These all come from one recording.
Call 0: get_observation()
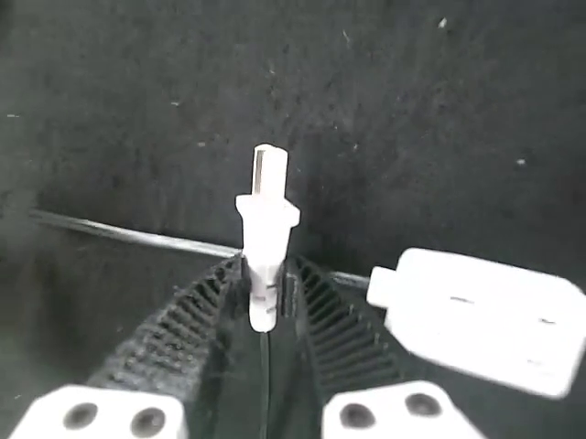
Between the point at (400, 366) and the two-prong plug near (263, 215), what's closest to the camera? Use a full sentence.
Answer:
Weighing the point at (400, 366) against the two-prong plug near (263, 215) for camera distance, the nearer is the point at (400, 366).
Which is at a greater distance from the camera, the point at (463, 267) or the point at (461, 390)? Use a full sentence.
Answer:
Comparing the point at (463, 267) with the point at (461, 390), the object at greater depth is the point at (461, 390).
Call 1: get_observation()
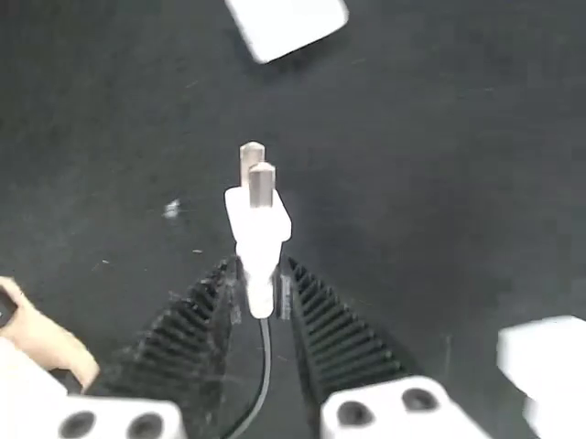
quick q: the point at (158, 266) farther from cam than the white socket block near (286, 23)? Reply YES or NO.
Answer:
YES
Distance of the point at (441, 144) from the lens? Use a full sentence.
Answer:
From the viewpoint of this photo, the point at (441, 144) is 19.8 centimetres away.
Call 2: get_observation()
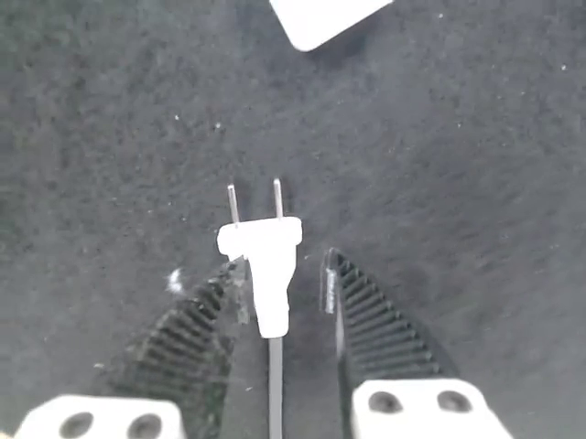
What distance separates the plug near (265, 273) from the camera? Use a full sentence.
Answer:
The range from the camera to the plug near (265, 273) is 11.8 centimetres.
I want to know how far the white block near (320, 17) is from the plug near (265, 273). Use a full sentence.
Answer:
The segment joining the white block near (320, 17) and the plug near (265, 273) has a length of 7.1 centimetres.
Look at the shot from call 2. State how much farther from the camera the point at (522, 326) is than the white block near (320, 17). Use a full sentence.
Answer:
The point at (522, 326) is more remote from the camera than the white block near (320, 17) by 4.5 centimetres.
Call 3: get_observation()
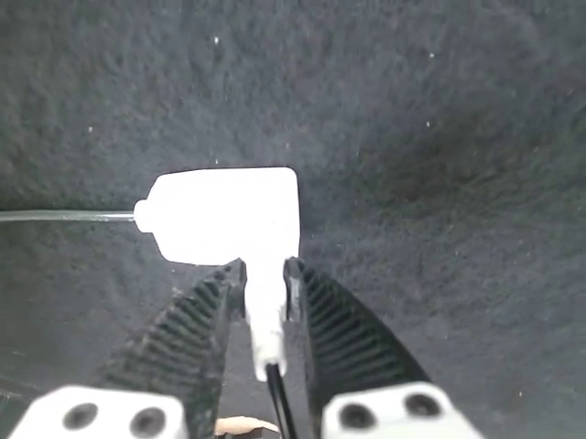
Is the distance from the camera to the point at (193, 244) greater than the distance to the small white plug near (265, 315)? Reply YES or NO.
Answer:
YES
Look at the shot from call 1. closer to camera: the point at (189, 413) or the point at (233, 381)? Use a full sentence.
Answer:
The point at (189, 413) and the point at (233, 381) differ in depth, and the closer of them is the point at (189, 413).
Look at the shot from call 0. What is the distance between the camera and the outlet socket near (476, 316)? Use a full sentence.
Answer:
The z-distance from the camera to the outlet socket near (476, 316) is 11.0 centimetres.
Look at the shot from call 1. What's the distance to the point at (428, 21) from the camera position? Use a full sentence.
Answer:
Looking through the camera, the point at (428, 21) is about 17.8 centimetres away.
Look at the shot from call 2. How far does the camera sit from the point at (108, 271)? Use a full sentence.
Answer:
Judging by eye, the point at (108, 271) is 12.4 centimetres from the camera.
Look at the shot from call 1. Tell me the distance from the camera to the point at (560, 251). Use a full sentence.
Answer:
The point at (560, 251) is at a depth of 23.2 centimetres.
